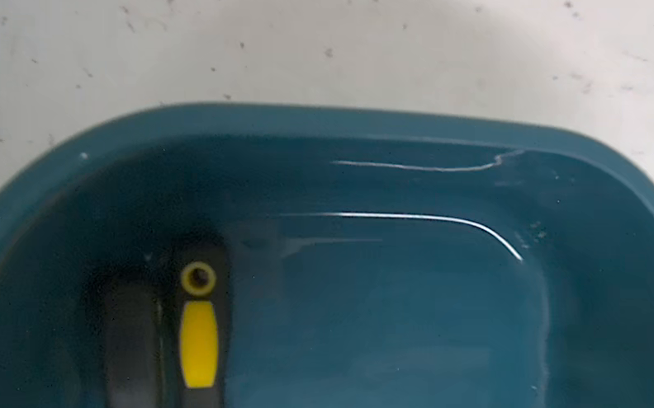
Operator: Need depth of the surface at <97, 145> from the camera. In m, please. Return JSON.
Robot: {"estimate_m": 0.110}
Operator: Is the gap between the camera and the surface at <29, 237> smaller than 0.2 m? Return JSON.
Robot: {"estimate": true}
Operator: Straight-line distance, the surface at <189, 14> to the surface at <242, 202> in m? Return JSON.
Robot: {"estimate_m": 0.053}
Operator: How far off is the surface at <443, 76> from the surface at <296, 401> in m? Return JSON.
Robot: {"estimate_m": 0.110}
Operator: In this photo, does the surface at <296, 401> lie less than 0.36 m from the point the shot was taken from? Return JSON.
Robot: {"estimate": true}
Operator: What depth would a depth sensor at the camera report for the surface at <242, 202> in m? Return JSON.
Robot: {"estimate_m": 0.169}
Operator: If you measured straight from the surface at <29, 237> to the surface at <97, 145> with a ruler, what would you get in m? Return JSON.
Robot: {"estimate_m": 0.020}
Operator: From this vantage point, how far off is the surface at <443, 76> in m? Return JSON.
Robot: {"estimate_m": 0.188}
